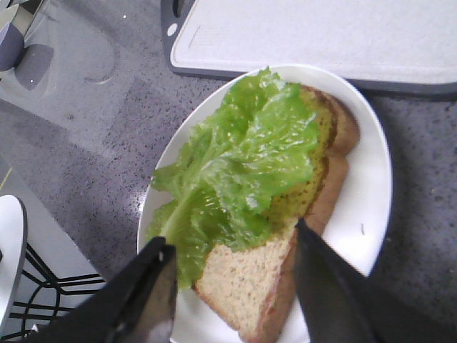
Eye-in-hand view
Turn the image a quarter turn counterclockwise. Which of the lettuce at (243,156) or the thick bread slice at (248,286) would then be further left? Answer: the lettuce
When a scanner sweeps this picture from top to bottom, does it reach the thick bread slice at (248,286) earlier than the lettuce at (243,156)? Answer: no
